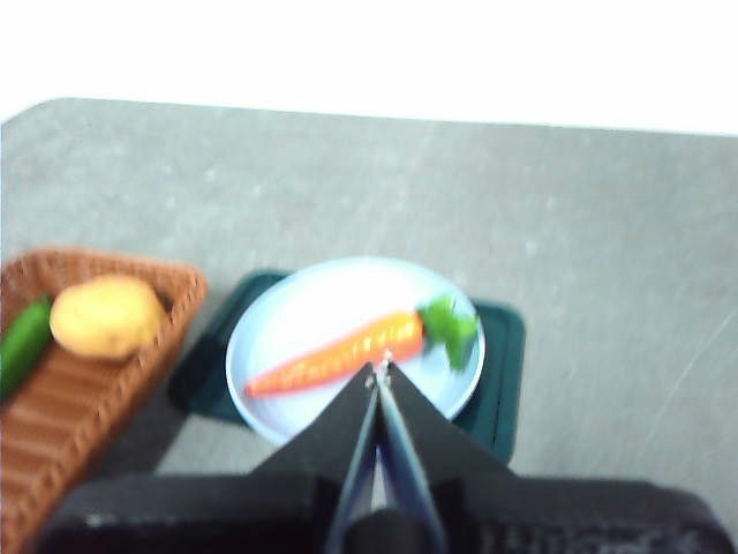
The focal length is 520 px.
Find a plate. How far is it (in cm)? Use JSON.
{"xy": [329, 299], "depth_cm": 45.9}
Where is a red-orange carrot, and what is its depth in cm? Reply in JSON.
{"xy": [396, 334], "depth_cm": 39.0}
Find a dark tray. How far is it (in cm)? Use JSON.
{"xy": [198, 389], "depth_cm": 40.8}
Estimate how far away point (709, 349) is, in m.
0.412
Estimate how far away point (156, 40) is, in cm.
77.9
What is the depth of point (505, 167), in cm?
63.1
